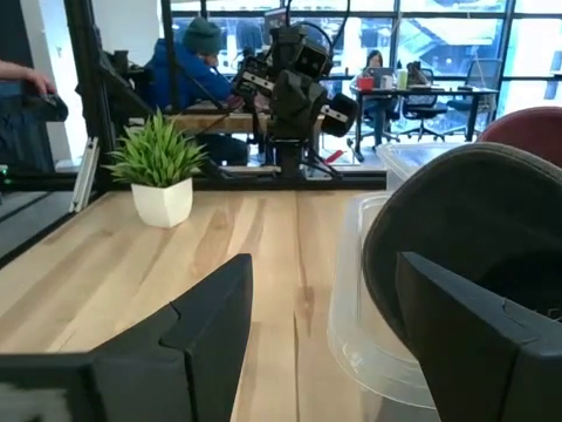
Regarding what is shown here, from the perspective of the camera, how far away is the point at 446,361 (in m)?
0.078

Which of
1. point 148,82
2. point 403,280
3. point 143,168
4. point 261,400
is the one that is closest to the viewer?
point 403,280

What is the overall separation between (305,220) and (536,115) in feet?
1.233

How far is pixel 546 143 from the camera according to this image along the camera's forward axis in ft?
1.014

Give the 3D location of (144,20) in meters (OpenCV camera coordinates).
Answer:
(-1.281, -1.796, 3.633)

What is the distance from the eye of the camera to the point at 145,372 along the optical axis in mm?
47

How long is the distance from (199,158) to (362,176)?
35.4 cm

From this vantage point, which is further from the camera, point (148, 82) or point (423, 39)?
point (423, 39)

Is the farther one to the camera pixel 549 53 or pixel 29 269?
pixel 549 53

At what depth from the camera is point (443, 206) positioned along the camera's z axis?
0.191 metres

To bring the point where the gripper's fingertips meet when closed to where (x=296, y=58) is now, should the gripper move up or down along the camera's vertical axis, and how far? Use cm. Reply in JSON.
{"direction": "up", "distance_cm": 24.8}

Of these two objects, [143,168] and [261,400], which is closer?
[261,400]

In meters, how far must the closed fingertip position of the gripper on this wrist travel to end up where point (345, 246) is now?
0.136

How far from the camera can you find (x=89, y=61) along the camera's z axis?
27.53 inches

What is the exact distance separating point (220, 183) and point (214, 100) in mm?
1427

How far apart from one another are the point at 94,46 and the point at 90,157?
200 millimetres

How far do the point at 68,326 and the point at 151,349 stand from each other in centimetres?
38.5

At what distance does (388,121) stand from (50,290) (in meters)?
4.693

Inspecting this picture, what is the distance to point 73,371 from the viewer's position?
0.035 meters

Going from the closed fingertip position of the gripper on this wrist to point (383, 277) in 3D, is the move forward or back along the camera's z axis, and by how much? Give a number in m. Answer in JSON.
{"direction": "forward", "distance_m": 0.103}

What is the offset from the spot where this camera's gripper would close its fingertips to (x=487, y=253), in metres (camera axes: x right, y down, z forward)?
(0.089, 0.003, 0.079)

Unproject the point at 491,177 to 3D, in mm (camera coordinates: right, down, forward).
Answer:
(98, -16, 173)

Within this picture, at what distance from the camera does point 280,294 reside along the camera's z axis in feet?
1.403

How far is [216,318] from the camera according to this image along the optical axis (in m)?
0.072

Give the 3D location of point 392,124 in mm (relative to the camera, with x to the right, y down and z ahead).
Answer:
(1397, -1072, 4696)

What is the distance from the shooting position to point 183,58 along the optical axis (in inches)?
81.15

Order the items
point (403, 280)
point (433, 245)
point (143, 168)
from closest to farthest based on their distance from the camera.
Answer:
point (403, 280), point (433, 245), point (143, 168)
